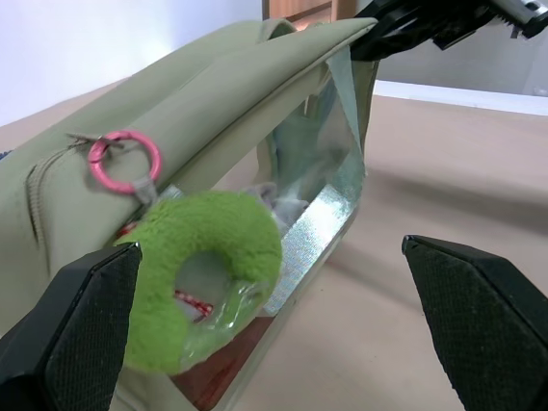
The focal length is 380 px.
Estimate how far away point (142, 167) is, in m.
0.133
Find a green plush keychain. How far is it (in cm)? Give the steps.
Position in the image: (227, 223)
Opposite edges: (196, 194), (206, 358)
Size in pixels = sqrt((206 - 196)^2 + (358 - 194)^2) = 164 px
Actual size: about 5.8 cm
Depth = focal length * actual size / size in pixels = 380 * 5.8 / 164 = 13.4 cm
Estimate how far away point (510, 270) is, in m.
0.071
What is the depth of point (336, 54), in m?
0.206
